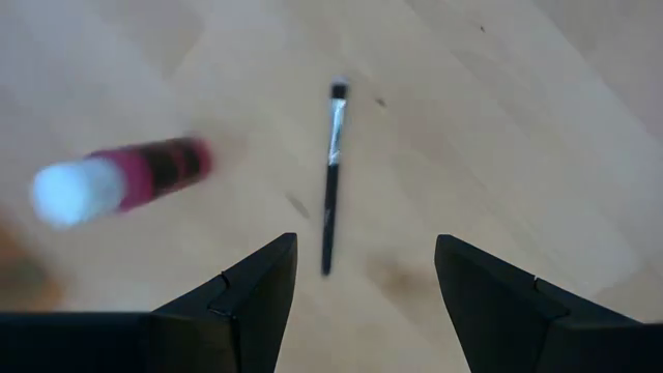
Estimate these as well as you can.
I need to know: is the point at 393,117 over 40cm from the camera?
nope
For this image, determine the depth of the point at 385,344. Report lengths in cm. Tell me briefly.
Seen from the camera, the point at 385,344 lies at a depth of 25.1cm.
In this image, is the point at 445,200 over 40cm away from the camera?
nope
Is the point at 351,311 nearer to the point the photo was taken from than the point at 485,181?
nope
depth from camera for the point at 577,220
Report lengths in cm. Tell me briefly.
The range from the camera to the point at 577,220 is 20.8cm.
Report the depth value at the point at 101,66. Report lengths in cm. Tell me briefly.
The estimated depth of the point at 101,66 from the camera is 23.5cm.
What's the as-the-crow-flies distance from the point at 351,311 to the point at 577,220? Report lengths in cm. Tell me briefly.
From the point at 351,311 to the point at 577,220 it is 16.2cm.
